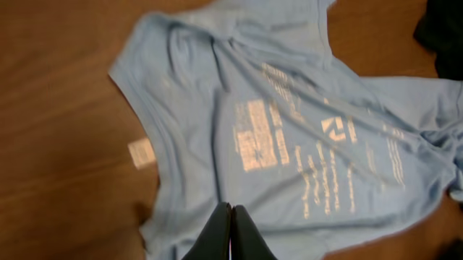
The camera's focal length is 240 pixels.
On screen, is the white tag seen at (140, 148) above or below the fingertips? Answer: above
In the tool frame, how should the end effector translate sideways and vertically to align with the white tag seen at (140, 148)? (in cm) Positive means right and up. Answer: [-9.9, -5.7]
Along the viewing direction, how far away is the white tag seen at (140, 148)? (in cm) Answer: 25.4
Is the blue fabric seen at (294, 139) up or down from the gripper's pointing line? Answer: down
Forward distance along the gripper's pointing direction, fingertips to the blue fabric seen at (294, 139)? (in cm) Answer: 22.2
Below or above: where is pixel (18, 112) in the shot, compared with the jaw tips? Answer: above
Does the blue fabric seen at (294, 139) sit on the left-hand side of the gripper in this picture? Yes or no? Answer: no
